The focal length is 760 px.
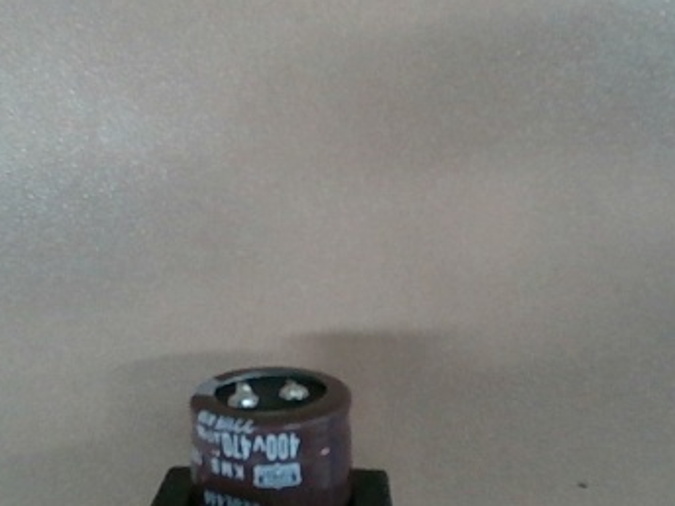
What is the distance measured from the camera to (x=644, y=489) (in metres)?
0.184

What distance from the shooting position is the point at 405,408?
0.597 ft

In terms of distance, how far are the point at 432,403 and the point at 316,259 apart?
0.145 feet

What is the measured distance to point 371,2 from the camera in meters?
0.166

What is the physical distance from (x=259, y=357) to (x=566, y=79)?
94 millimetres

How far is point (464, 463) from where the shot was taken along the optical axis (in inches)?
7.25

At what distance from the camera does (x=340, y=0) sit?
0.166 m

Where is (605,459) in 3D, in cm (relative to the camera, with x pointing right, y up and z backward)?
(6.4, -5.0, -18.3)

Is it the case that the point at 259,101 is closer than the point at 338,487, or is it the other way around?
the point at 338,487

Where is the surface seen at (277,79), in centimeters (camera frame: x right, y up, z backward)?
(-1.3, 3.9, -16.9)

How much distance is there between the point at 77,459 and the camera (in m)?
0.187

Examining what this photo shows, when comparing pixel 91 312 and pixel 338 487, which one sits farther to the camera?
pixel 91 312

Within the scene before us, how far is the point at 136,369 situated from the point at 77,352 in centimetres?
1.5

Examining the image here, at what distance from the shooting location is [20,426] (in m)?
0.186

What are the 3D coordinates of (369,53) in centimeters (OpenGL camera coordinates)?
(0.7, 4.4, -16.8)

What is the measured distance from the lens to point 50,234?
17.7 cm

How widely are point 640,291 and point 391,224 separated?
59 mm

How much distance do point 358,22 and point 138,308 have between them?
8.3 centimetres

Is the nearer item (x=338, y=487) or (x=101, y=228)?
(x=338, y=487)

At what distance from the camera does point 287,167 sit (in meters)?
0.173
